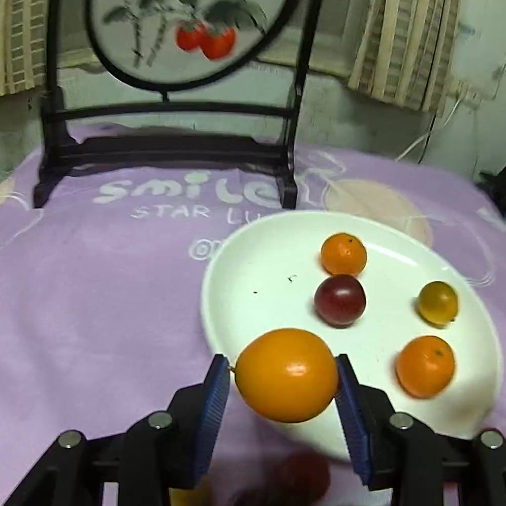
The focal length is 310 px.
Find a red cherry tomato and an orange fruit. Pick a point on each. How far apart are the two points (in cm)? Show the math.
Red cherry tomato: at (216, 42), depth ~ 27.6 cm
Orange fruit: at (286, 375), depth ~ 10.1 cm
Offset in the image plane ~ 31.4 cm
Depth offset = 27.6 - 10.1 = 17.5 cm
Straight-line distance = sqrt(offset in the image plane**2 + depth offset**2) = sqrt(31.4**2 + 17.5**2) = 35.9 cm
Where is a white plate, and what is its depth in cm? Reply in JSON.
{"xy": [263, 277], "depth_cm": 27.1}
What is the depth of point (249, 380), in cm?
11.1
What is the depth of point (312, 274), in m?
0.290
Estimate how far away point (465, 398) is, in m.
0.201
